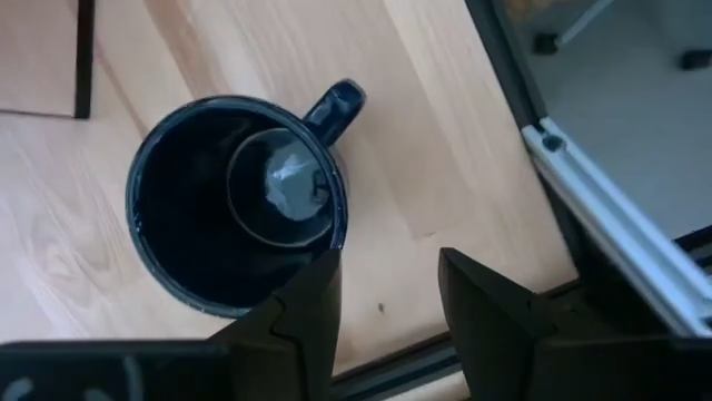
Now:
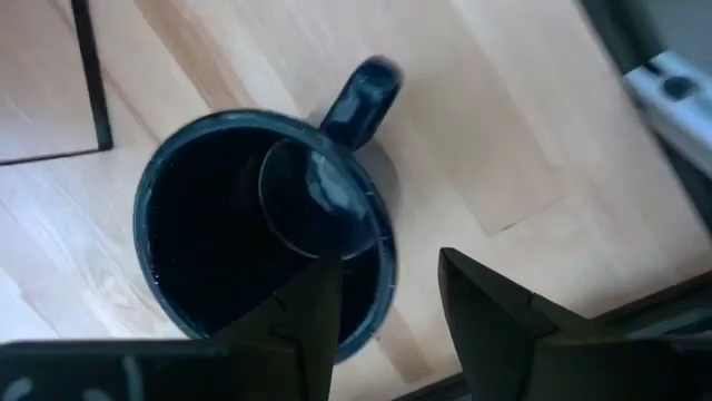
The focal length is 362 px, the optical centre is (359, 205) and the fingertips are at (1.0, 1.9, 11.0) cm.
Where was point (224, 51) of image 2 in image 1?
[216, 54]
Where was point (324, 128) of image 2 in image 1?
[304, 123]
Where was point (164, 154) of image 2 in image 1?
[171, 121]
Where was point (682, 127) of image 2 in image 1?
[556, 172]
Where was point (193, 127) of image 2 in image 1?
[198, 104]
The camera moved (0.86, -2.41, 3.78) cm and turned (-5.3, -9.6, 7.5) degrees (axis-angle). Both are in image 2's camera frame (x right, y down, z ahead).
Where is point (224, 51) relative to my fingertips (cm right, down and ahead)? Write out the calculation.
Same point in image 1: (216, 54)
Lens distortion: small
Without the rotation = (216, 54) rotated by (5.3, 9.6, -7.5) degrees = (258, 39)
Parallax in x = 258 - 224 = 34 px
Pixels from centre = 258 - 359 = -101 px
Depth = (focal length * move right - pixels from centre * move ahead) / parallax = (362 * 0.86 - (-101) * 3.78) / 34 = (311.32 - (-381.78)) / 34 = 693.1 / 34 = 20.4 cm
Right of the camera ≈ -7.7 cm
Down from the camera ≈ -8.8 cm
From the fingertips = (right, down, depth) - fingertips = (-7.7, -8.8, 20.4) - (1.0, 1.9, 11.0) = (-8.7, -10.7, 9.4) cm
Is that point where the fingertips would close? no
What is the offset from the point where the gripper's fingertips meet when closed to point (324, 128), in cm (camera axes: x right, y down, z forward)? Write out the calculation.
Same point in image 1: (304, 123)
Lens distortion: small
Without the rotation = (304, 123) rotated by (5.3, 9.6, -7.5) degrees = (352, 92)
Parallax in y = 92 - 128 = -36 px
Pixels from centre = 92 - 205 = -113 px
Depth = (focal length * move down - pixels from centre * move ahead) / parallax = (362 * (-2.41) - (-113) * 3.78) / (-36) = (-872.42 - (-427.14)) / (-36) = -445.28 / (-36) = 12.4 cm
Right of the camera = (x - centre x) * depth / focal length = (324 - 359) * 12.4 / 362 = -1.2 cm
Down from the camera = (y - centre y) * depth / focal length = (128 - 205) * 12.4 / 362 = -2.6 cm
From the fingertips = (right, down, depth) - fingertips = (-1.2, -2.6, 12.4) - (1.0, 1.9, 11.0) = (-2.2, -4.5, 1.4) cm
Is that point where the fingertips would close? no
